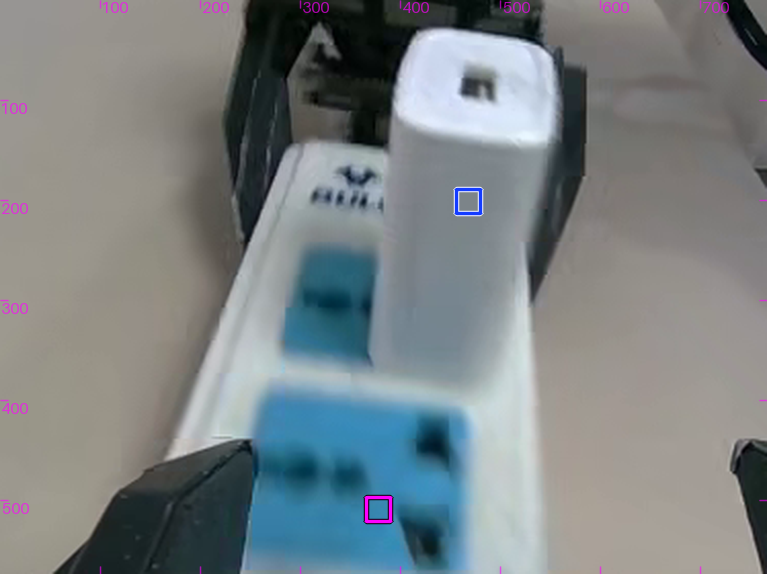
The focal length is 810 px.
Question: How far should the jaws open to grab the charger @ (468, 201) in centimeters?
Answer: 2.2

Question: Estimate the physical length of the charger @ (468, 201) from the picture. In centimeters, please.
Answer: 5.3

